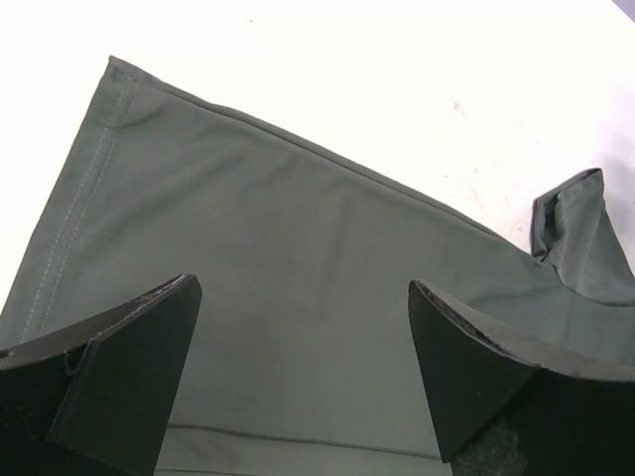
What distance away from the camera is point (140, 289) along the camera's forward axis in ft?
0.715

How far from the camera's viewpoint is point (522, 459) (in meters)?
0.070

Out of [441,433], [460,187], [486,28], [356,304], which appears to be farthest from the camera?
[486,28]

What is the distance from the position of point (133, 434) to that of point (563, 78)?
1.676 ft

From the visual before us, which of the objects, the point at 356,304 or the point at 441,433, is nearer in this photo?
the point at 441,433

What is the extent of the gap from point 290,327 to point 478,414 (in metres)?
0.179

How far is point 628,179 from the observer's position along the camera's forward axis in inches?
18.20

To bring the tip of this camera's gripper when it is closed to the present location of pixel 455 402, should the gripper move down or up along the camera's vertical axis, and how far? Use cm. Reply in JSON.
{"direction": "down", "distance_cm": 2.4}

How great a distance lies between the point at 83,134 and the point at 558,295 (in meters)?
0.418

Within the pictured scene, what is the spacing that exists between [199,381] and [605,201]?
46.5 centimetres

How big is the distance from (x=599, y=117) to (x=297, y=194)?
0.405m

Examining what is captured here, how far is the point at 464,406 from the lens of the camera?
0.093 meters

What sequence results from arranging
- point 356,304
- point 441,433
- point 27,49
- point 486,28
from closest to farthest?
point 441,433 → point 27,49 → point 356,304 → point 486,28

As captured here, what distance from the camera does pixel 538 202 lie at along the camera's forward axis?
1.253 ft

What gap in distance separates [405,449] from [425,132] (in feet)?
0.820

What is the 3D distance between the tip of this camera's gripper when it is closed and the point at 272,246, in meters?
0.109

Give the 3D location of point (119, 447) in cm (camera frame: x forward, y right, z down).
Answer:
(9.3, -4.7, 4.9)

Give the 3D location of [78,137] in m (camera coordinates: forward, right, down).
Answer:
(0.211, -0.129, -0.058)

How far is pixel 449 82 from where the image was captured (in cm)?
34.4

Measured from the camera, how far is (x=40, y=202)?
202mm

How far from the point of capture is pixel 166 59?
9.34 inches

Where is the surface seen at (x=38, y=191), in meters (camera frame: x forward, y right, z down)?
(0.202, -0.145, -0.027)

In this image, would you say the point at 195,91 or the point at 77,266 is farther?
the point at 195,91

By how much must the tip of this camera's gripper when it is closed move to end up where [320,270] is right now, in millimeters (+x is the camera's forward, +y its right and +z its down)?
(120, 9, 2)

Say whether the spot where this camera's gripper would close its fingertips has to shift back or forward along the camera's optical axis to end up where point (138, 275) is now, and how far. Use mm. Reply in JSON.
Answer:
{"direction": "forward", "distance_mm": 68}

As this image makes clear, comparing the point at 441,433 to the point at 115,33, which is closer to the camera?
the point at 441,433

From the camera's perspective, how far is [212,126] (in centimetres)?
24.6
